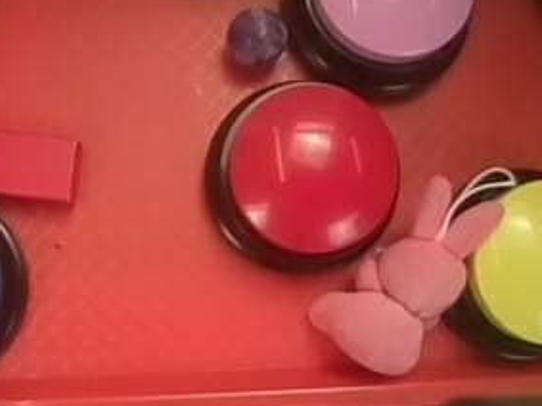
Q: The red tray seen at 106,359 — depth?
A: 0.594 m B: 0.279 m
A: B: 0.279 m
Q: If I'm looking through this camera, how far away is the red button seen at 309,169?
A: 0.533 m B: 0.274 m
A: B: 0.274 m
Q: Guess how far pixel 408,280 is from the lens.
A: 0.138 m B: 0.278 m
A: B: 0.278 m
